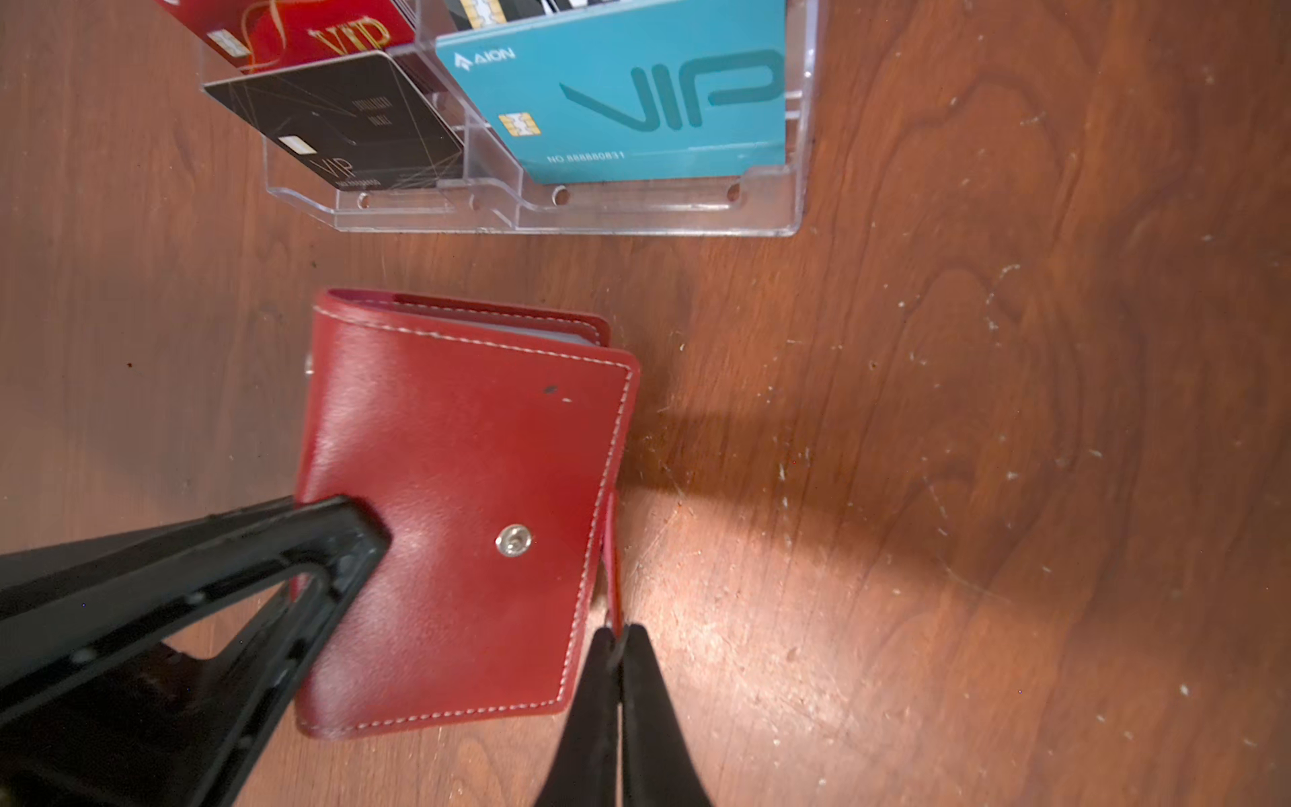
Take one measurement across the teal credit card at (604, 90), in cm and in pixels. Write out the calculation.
True size ≈ 8.4 cm
Endpoints: (469, 97), (784, 83)
Size in pixels = √((784 − 469)² + (97 − 83)²) = 315 px
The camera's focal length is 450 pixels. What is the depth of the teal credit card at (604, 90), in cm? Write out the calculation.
Distance from the camera = focal length × true size ÷ size in pixels = 450 × 8.4 ÷ 315 = 12.0 cm
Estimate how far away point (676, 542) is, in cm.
15.1
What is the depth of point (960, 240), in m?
0.121
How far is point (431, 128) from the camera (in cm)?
14.8
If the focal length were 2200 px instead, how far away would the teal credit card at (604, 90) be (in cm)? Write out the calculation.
Distance from the camera = focal length × true size ÷ size in pixels = 2200 × 8.4 ÷ 315 = 58.7 cm
